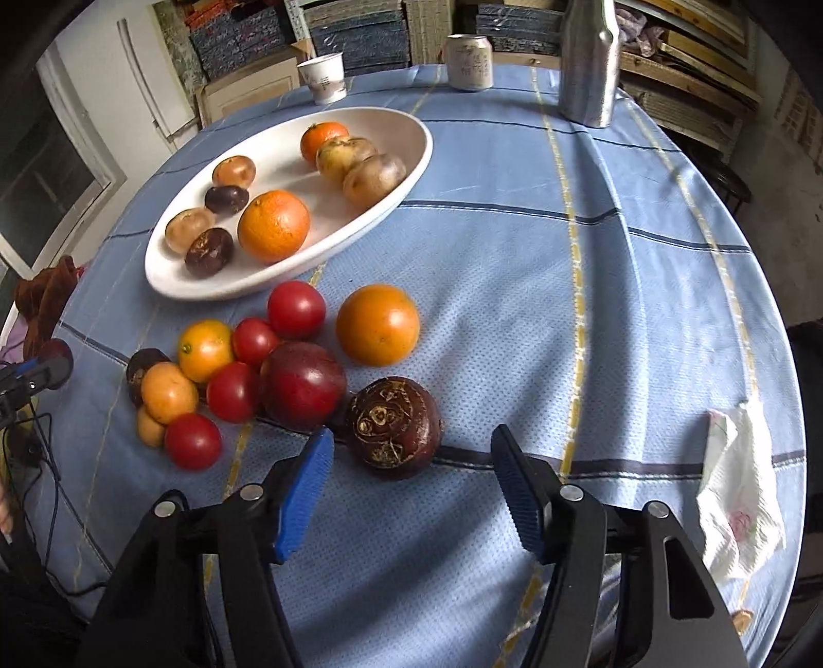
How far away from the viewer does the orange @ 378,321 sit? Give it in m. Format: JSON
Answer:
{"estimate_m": 0.129}
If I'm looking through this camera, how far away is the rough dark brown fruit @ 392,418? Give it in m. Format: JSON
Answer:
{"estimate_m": 0.119}
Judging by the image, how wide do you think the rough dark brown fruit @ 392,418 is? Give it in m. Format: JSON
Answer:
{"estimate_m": 0.040}
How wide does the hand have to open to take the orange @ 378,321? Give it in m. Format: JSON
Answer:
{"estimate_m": 0.037}
